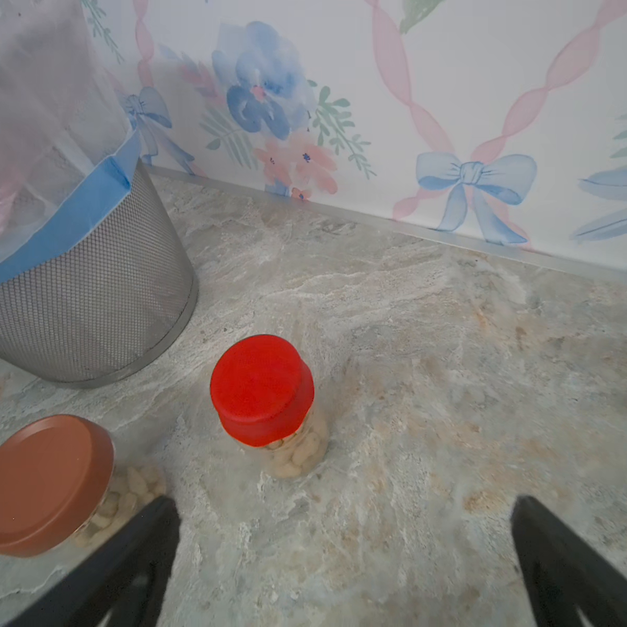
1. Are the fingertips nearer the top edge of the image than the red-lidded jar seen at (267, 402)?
No.
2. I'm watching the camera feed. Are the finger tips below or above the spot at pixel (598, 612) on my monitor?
Above.
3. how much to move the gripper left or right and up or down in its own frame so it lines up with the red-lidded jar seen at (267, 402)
Left 5.6 centimetres and down 6.4 centimetres.
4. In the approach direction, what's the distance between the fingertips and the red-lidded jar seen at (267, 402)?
12.0 centimetres.
